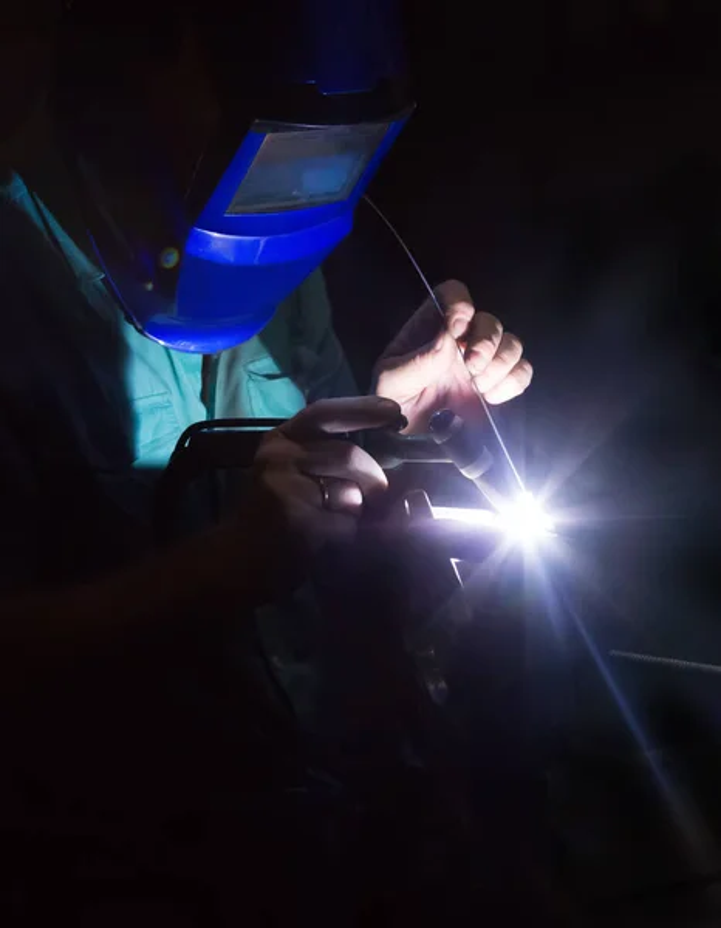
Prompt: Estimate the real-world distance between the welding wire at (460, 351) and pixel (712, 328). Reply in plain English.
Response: Estimated: 348 millimeters.

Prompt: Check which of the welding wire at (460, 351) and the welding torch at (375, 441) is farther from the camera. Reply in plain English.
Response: The farther one is the welding wire.

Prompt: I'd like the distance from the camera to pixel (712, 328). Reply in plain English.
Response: 1241 millimeters from the camera.

